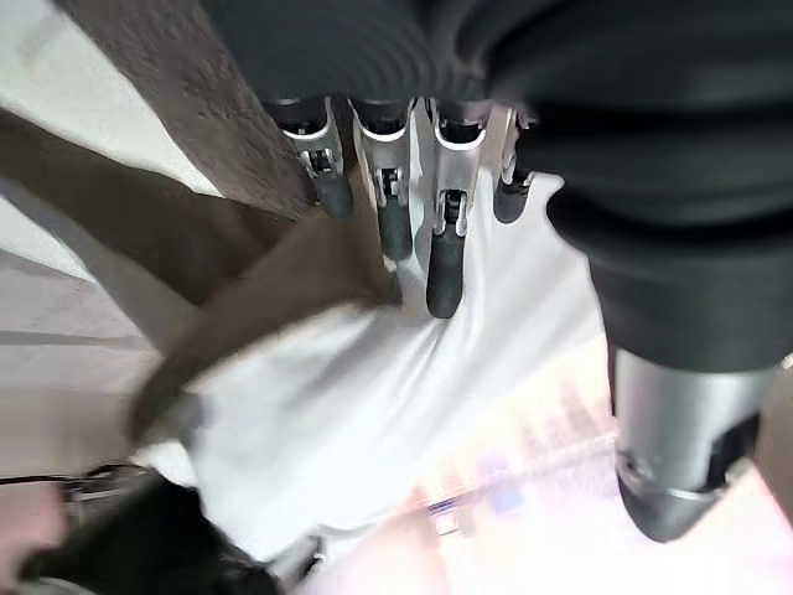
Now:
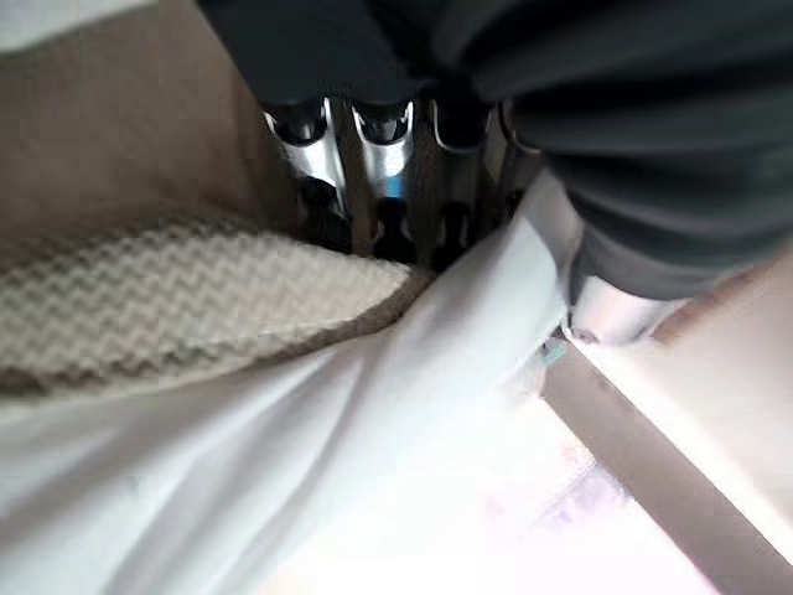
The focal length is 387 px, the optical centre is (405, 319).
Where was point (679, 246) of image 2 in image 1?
on the gripper
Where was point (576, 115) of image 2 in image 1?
on the gripper
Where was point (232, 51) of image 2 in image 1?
on the gripper
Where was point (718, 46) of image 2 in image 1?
on the gripper
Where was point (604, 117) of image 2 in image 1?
on the gripper
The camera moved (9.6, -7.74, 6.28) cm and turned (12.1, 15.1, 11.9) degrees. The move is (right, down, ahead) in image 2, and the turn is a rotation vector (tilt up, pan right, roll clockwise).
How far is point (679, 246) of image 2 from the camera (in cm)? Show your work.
Same point in image 1: it moves with the camera, so can't triangulate
Depth by eye ≈ 7.7 cm
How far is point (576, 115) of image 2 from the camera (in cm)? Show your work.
Same point in image 1: it moves with the camera, so can't triangulate
Depth by eye ≈ 6.4 cm
